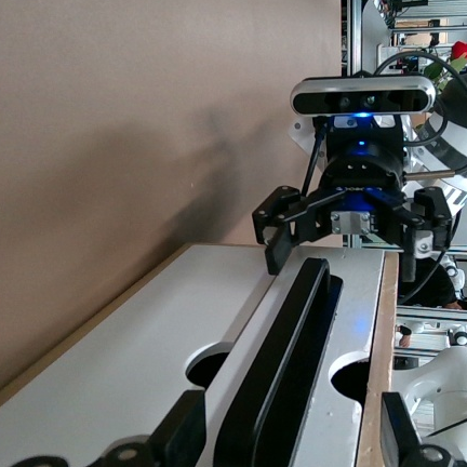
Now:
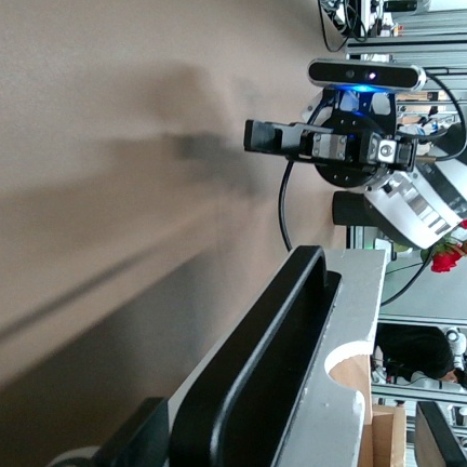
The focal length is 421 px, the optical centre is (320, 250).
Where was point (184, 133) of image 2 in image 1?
out of view
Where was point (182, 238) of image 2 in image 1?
[146, 63]
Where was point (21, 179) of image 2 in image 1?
out of view
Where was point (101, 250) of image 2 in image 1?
[39, 25]
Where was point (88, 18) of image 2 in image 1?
out of view
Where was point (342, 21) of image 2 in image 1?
out of view
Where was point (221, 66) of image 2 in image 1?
out of view
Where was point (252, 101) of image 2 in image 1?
out of view
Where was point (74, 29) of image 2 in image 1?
out of view
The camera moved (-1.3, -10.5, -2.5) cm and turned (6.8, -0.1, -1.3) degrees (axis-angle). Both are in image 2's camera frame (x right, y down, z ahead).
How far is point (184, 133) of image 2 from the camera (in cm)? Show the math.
Match in image 1: out of view, so can't triangulate
Depth by eye ≈ 38.0 cm
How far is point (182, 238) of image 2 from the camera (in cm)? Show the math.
Match in image 1: (146, 63)
Lens distortion: small
Corrected for the turn = (146, 63) rotated by (-6.8, 0.1, 1.3) degrees = (158, 117)
Shift in y = 117 − 238 = -121 px
Pixels from centre = 117 − 250 = -133 px
Depth = (focal length × move down − pixels from centre × move ahead) ÷ shift = (421 × (-10.5) − (-133) × (-2.5)) ÷ (-121) = (-4420.5 − 332.5) ÷ (-121) = -4753 ÷ (-121) = 39.3 cm
